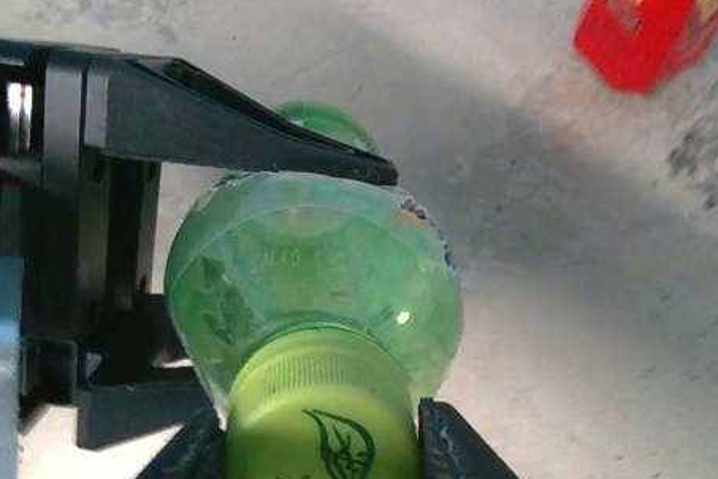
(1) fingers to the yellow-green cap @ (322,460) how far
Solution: About 0.6 centimetres straight-line.
